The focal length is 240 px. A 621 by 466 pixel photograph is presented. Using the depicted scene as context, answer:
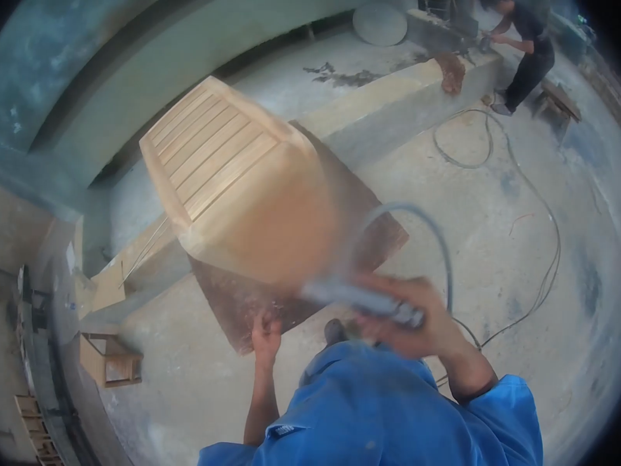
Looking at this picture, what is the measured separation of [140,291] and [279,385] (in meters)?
1.281

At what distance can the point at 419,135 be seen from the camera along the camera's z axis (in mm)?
1581

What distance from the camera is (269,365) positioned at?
18.06 inches

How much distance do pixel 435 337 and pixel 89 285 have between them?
228.9 cm

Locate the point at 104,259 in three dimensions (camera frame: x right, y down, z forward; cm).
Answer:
(-207.1, 26.7, 173.1)

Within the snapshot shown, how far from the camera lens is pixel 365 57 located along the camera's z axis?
1992 millimetres

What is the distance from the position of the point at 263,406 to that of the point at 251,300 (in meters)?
0.448

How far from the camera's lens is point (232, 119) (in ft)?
1.523

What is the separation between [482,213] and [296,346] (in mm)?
1478

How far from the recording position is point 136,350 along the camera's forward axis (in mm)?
1586

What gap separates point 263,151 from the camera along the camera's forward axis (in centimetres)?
41.2

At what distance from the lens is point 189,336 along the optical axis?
58.43 inches

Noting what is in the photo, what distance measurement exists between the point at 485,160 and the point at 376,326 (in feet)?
6.184

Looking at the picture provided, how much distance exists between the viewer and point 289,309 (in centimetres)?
73.3

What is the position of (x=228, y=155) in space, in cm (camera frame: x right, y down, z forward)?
(-15.9, -15.4, 43.2)

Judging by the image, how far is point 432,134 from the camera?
1574mm

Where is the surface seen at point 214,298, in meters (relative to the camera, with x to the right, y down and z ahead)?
(-0.362, 0.248, 0.831)

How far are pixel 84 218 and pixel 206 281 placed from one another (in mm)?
2418
